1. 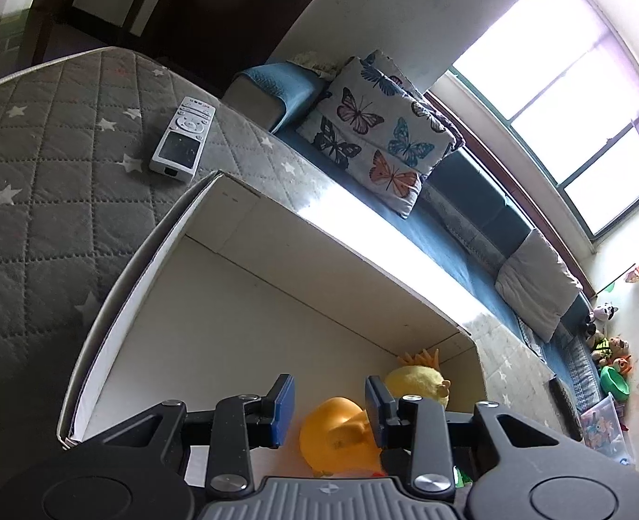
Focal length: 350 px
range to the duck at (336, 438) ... 16.3 centimetres.
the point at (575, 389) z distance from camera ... 167.6 centimetres.
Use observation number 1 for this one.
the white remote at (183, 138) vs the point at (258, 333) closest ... The point at (258, 333).
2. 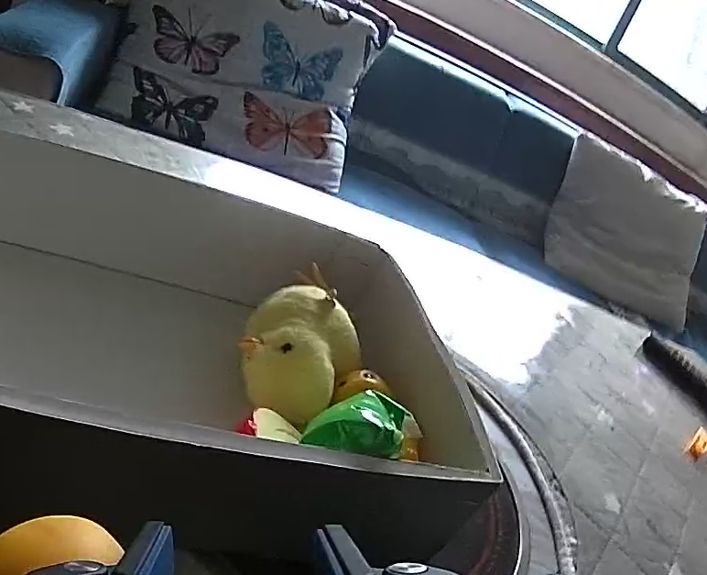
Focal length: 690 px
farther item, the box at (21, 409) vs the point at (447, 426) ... The point at (447, 426).
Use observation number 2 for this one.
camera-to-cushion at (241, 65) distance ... 156.1 centimetres.
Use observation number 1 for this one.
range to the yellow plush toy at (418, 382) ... 24.4 centimetres.
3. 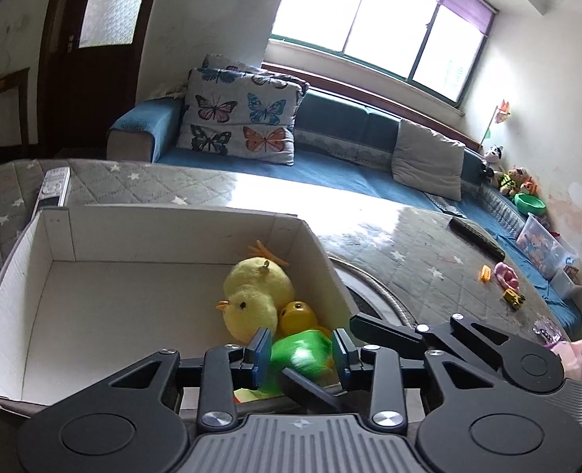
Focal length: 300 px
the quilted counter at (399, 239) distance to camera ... 48.3 centimetres.
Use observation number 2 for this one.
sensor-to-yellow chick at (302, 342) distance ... 32.9 centimetres.
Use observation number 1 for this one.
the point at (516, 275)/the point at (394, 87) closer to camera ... The point at (394, 87).
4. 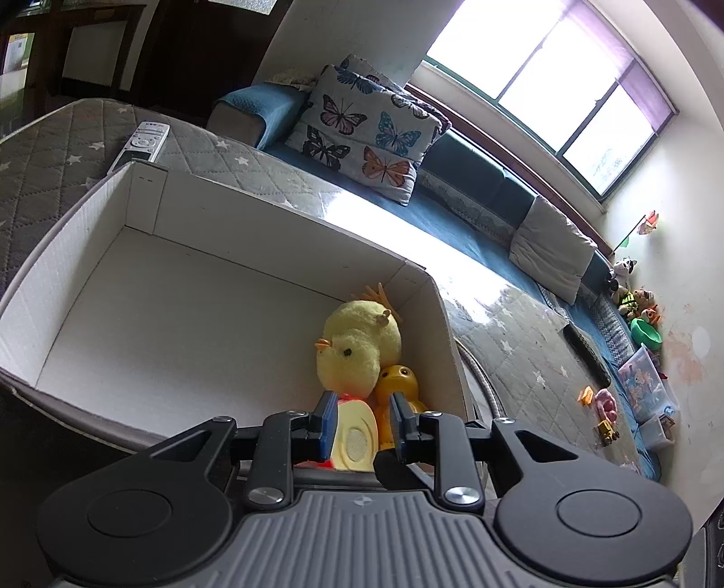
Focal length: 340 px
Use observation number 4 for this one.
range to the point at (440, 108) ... 178.9 centimetres.
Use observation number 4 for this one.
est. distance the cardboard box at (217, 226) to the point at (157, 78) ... 228.9 centimetres.
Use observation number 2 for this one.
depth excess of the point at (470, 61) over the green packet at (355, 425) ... 193.4 centimetres.
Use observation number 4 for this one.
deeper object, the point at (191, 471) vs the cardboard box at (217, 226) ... The cardboard box at (217, 226).
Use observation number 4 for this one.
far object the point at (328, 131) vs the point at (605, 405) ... The point at (328, 131).
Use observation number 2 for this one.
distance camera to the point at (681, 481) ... 52.0 centimetres.
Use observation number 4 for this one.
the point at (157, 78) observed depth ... 144.8 centimetres.
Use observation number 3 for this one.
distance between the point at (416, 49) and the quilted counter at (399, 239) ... 266.3 centimetres.
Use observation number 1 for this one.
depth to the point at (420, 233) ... 150.1 centimetres.
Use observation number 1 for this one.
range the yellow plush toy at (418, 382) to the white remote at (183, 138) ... 31.4 centimetres.
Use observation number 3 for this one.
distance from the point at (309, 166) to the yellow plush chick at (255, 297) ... 139.6 centimetres.
